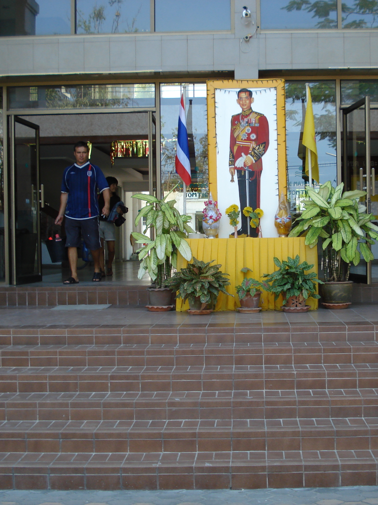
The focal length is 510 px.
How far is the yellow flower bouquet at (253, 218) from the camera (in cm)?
575.4
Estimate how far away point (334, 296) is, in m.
5.336
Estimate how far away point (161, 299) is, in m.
5.289
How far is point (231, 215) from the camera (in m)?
5.555
